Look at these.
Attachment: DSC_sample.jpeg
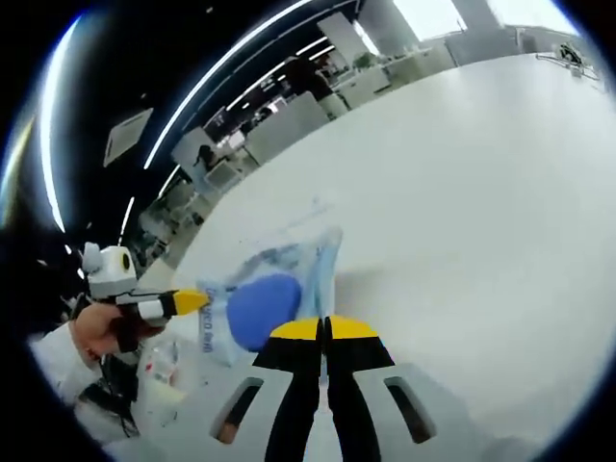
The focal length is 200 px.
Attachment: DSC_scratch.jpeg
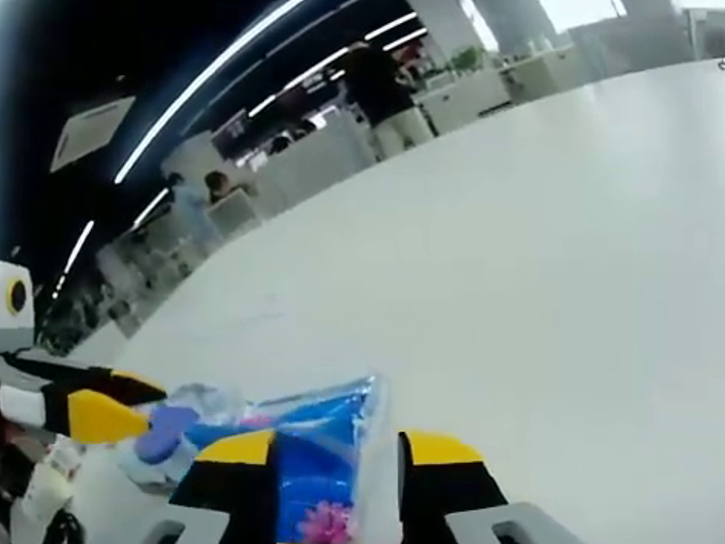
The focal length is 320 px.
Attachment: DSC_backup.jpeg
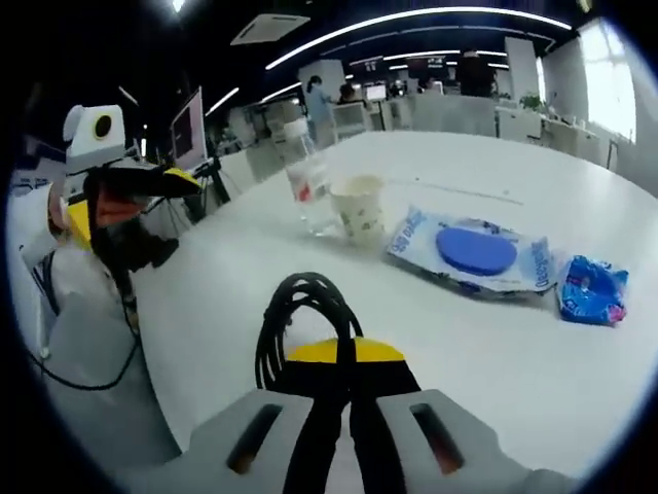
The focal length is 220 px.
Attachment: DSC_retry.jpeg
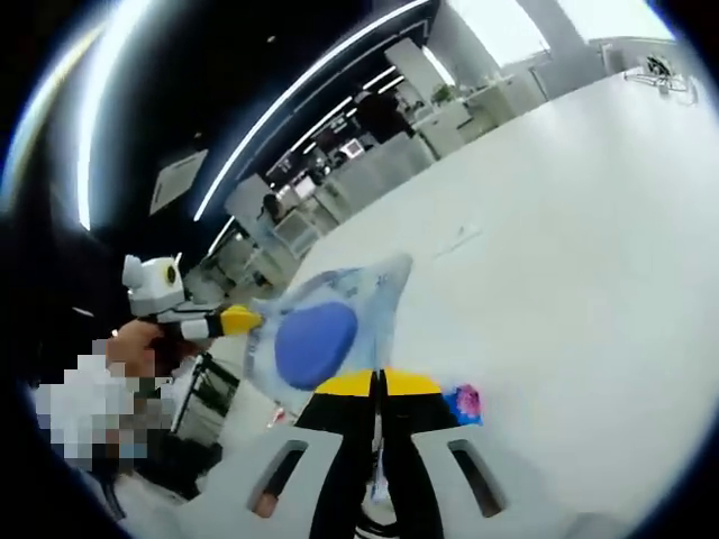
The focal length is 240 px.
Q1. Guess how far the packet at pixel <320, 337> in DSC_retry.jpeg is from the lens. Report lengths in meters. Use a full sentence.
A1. The picture puts the packet at pixel <320, 337> in DSC_retry.jpeg at a depth of 0.182 meters.

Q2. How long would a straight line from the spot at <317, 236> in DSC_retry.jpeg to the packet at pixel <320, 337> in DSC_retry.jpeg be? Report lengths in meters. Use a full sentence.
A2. A string stretched from the spot at <317, 236> in DSC_retry.jpeg to the packet at pixel <320, 337> in DSC_retry.jpeg would measure 2.861 meters.

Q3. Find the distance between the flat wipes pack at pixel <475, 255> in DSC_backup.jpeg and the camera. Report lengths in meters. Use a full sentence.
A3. Looking through the camera, the flat wipes pack at pixel <475, 255> in DSC_backup.jpeg is about 0.220 meters away.

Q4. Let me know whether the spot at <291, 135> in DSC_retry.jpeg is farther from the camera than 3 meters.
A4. yes

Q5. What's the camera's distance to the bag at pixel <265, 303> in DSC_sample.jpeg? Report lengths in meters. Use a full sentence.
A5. The camera sees the bag at pixel <265, 303> in DSC_sample.jpeg at a depth of 0.173 meters.

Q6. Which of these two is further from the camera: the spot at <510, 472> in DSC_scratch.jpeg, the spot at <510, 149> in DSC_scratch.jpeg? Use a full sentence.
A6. Between the spot at <510, 472> in DSC_scratch.jpeg and the spot at <510, 149> in DSC_scratch.jpeg, the object deeper in the scene is the spot at <510, 149> in DSC_scratch.jpeg.

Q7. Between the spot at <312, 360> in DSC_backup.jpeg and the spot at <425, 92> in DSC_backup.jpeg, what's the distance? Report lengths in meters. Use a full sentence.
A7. The direct distance between the spot at <312, 360> in DSC_backup.jpeg and the spot at <425, 92> in DSC_backup.jpeg works out to 2.987 meters.

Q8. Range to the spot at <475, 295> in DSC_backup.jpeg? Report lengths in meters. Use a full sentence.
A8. The range from the camera to the spot at <475, 295> in DSC_backup.jpeg is 0.193 meters.

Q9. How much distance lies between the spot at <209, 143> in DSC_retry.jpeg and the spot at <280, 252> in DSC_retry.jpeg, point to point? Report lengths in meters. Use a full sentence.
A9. The actual distance between the spot at <209, 143> in DSC_retry.jpeg and the spot at <280, 252> in DSC_retry.jpeg is close to 2.093 meters.

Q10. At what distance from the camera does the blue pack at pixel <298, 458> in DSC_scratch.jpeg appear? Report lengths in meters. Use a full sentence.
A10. The picture puts the blue pack at pixel <298, 458> in DSC_scratch.jpeg at a depth of 0.154 meters.

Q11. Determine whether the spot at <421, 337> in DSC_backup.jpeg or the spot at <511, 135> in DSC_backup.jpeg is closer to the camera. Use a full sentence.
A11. Weighing the spot at <421, 337> in DSC_backup.jpeg against the spot at <511, 135> in DSC_backup.jpeg for camera distance, the nearer is the spot at <421, 337> in DSC_backup.jpeg.

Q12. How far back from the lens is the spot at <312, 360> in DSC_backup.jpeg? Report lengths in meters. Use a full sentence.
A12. The distance from the camera to the spot at <312, 360> in DSC_backup.jpeg comes out to 0.079 meters.

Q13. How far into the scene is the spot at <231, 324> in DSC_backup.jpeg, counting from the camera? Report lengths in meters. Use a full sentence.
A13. Looking through the camera, the spot at <231, 324> in DSC_backup.jpeg is about 0.232 meters away.

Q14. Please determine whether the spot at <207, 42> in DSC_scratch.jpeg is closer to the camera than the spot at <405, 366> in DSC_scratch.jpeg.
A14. no

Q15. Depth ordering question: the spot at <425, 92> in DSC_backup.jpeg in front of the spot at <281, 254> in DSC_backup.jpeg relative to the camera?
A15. no

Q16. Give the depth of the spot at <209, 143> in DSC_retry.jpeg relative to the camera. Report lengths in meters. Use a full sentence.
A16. The camera depth at the spot at <209, 143> in DSC_retry.jpeg is 2.584 meters.

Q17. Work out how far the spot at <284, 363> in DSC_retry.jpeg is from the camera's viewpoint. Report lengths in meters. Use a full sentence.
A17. The camera sees the spot at <284, 363> in DSC_retry.jpeg at a depth of 0.190 meters.

